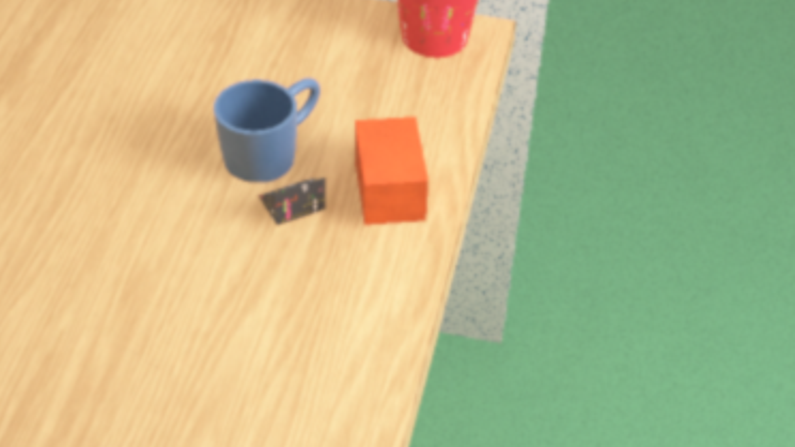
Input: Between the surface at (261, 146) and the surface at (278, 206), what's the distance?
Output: Roughly 2.2 in
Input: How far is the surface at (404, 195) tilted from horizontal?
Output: Roughly 90 degrees
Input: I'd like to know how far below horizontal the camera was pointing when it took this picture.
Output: Roughly 45 degrees
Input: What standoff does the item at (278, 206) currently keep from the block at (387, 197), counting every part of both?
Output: Roughly 1.2 in
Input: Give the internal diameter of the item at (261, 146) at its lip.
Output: Roughly 2.5 in
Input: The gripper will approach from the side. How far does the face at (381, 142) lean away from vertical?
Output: Roughly 90 degrees
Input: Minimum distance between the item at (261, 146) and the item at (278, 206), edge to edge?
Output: Roughly 0.4 in
